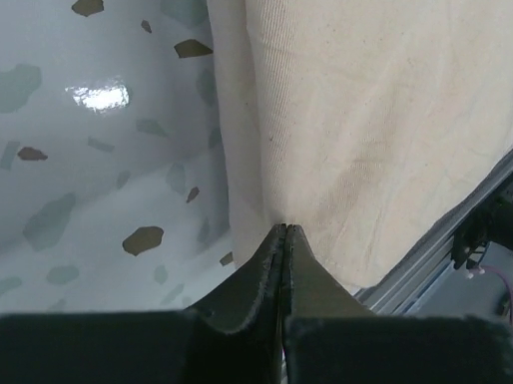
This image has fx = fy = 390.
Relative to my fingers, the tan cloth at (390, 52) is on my right.
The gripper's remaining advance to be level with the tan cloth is 77 mm.
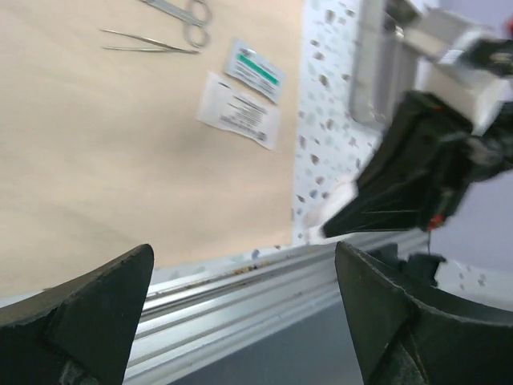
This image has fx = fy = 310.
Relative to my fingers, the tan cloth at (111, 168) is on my left.
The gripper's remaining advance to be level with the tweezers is 254 mm.
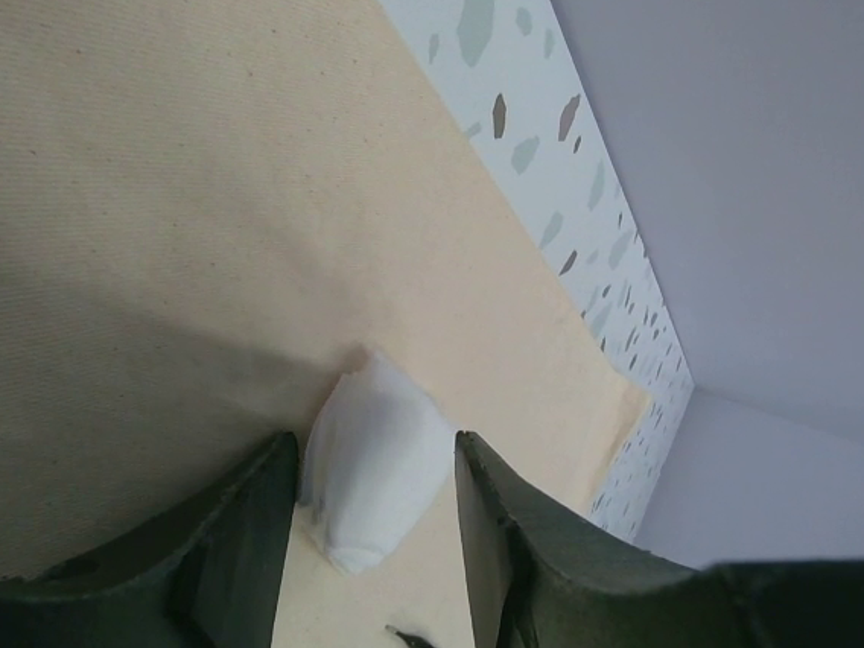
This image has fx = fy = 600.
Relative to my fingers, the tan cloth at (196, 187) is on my left.
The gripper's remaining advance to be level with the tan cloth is 10 mm.
